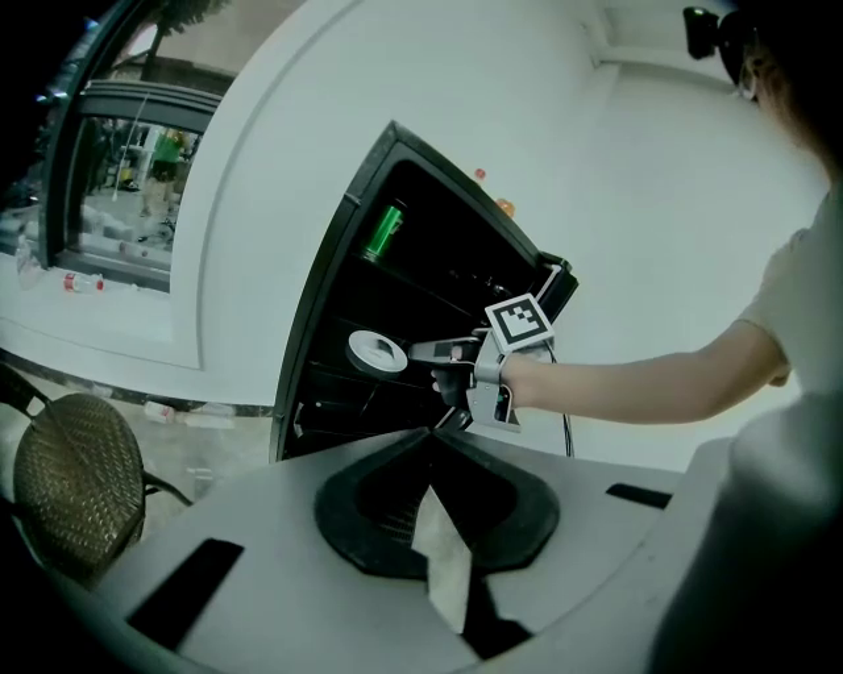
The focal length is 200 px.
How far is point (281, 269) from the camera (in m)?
0.433
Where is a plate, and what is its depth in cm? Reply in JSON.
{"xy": [377, 352], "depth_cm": 42.7}
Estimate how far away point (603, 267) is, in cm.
49.7
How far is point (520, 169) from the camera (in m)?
0.475
